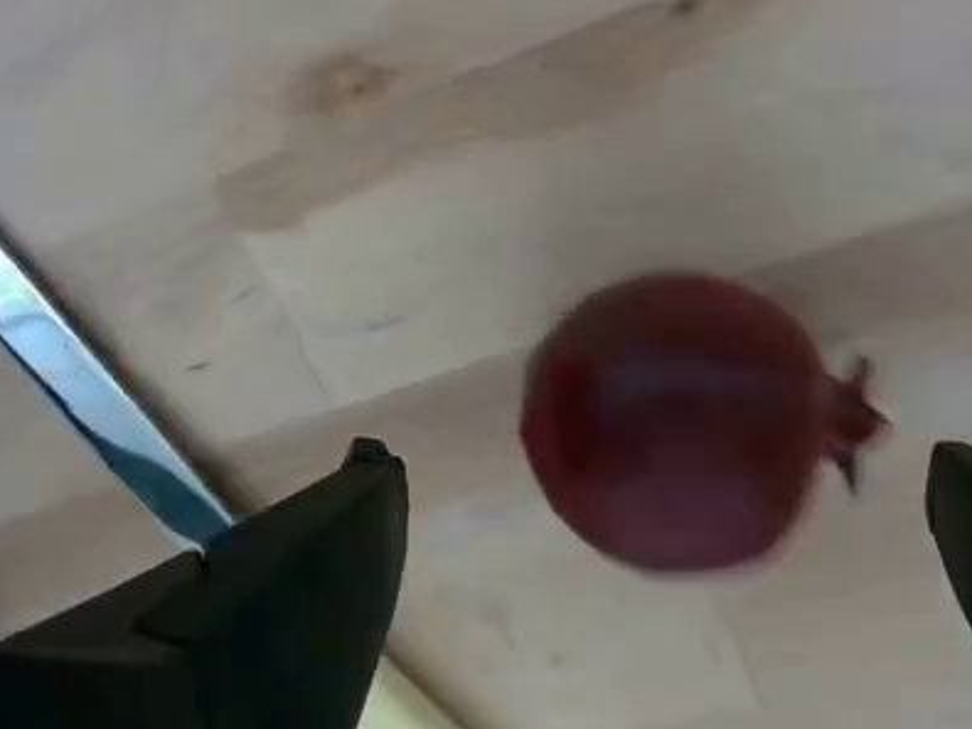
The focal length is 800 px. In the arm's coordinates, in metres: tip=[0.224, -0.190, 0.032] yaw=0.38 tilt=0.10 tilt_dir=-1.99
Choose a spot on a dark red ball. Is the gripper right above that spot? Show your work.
Dark red ball: pixel (675, 454)
Going straight down, the gripper lands at: (665, 445)
Gap right in the picture ~ 0.001 m
Gap up in the picture ~ -0.002 m
Picture right, in the arm's axes = (cos(yaw), sin(yaw)) = (cos(0.38), sin(0.38)) = (0.929, 0.371)
Picture up, in the arm's axes = (-sin(yaw), cos(yaw)) = (-0.371, 0.929)
Move = gap right * picture right + gap up * picture up = 0.001 * (0.929, 0.371) + (-0.002) * (-0.371, 0.929) = (0.002, -0.001) m
Goal = tip + move = (0.224, -0.190) + (0.002, -0.001) = (0.226, -0.191) m
Length of the move = sqrt(0.002**2 + (-0.001)**2) = 0.002 m
Lined up (within 0.02 m)? 0.002 < 0.02, so yes
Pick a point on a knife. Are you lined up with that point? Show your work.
Knife: pixel (20, 326)
Going straight down, the gripper lands at: (665, 445)
Gap right in the picture ~ -0.130 m
Gap up in the picture ~ -0.002 m
Picture right, in the arm's axes = (cos(yaw), sin(yaw)) = (cos(0.38), sin(0.38)) = (0.929, 0.371)
Picture up, in the arm's axes = (-sin(yaw), cos(yaw)) = (-0.371, 0.929)
Move = gap right * picture right + gap up * picture up = -0.130 * (0.929, 0.371) + (-0.002) * (-0.371, 0.929) = (-0.120, -0.050) m
Goal = tip + move = (0.224, -0.190) + (-0.120, -0.050) = (0.104, -0.240) m
Length of the move = sqrt((-0.120)**2 + (-0.050)**2) = 0.130 m
Lined up (within 0.02 m)? 0.130 >= 0.02, so no
